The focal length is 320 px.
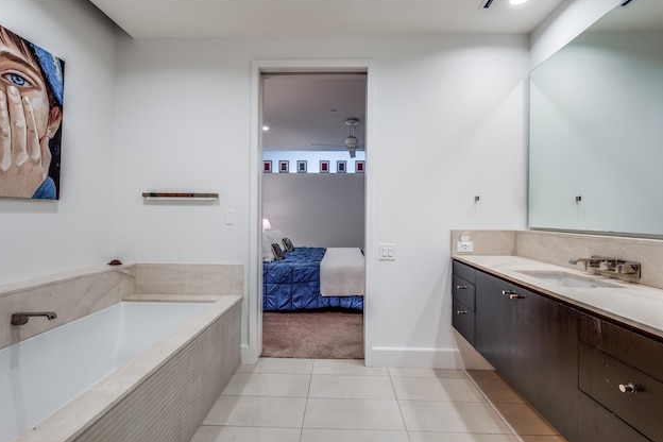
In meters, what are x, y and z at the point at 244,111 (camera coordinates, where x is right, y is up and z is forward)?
(-0.69, 0.88, 2.57)

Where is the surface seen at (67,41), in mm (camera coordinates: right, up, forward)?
(-1741, 1181, 2121)

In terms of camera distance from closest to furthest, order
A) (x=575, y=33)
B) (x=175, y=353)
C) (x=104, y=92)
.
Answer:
(x=175, y=353), (x=575, y=33), (x=104, y=92)

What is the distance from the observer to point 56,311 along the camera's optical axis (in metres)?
1.87

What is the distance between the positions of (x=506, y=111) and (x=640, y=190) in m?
1.15

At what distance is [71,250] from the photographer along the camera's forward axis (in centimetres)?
217

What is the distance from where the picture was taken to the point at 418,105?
2537mm

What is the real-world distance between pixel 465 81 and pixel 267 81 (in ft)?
6.96

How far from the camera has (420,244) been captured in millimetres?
2546

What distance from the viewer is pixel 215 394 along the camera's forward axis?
79.6 inches

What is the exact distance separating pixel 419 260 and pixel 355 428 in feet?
4.12

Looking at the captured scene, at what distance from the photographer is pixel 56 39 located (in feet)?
6.70

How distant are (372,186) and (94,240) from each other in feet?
6.95

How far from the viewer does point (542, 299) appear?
142cm

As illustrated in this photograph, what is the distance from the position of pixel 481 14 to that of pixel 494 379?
261 cm

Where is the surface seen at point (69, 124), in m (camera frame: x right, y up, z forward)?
(-1.75, 0.64, 2.15)

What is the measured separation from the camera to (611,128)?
6.06ft

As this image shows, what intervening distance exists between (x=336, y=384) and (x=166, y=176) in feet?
6.73

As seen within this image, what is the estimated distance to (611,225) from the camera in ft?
5.89

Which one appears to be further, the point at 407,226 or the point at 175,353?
the point at 407,226

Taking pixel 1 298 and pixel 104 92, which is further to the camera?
pixel 104 92

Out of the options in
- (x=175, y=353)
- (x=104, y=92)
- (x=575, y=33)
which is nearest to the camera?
(x=175, y=353)
